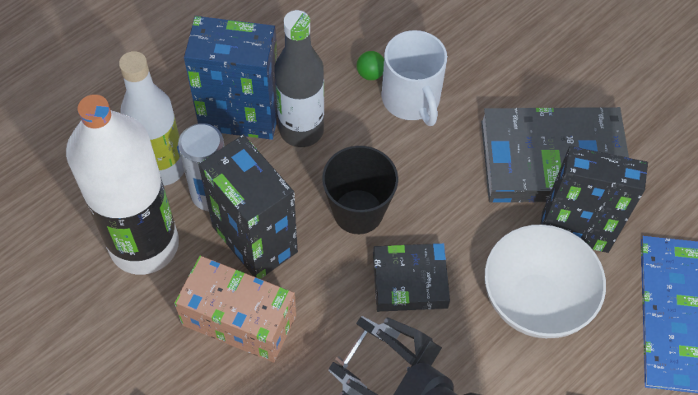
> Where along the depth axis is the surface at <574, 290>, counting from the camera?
I'd say 1.25 m.
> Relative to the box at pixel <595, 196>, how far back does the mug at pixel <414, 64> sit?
The gap is 0.22 m.
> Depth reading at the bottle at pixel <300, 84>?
Around 1.22 m.
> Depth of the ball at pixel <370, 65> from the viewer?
I'd say 1.37 m.
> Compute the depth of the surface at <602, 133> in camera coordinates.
Close to 1.33 m.
